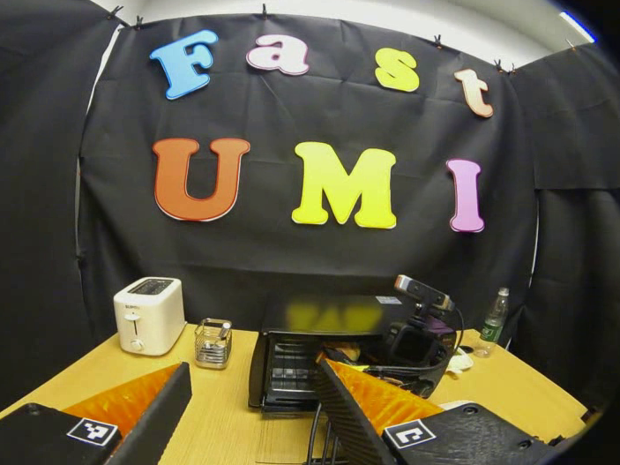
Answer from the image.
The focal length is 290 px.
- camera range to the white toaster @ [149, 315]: 18.2 in
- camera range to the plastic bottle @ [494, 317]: 21.8 in
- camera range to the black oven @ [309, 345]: 14.3 in
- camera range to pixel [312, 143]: 31.6 in
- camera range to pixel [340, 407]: 4.0 in
